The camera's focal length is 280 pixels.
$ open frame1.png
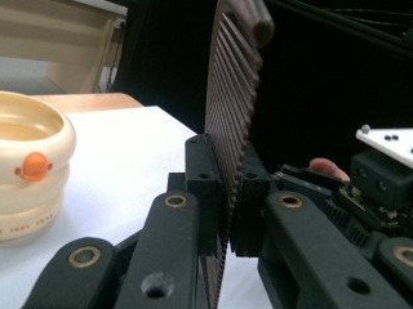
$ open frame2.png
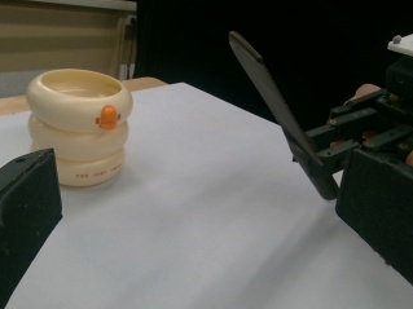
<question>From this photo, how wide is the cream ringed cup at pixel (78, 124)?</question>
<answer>3.8 inches</answer>
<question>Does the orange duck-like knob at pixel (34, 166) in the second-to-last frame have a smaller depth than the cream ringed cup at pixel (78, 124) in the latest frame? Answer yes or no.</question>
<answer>Yes</answer>
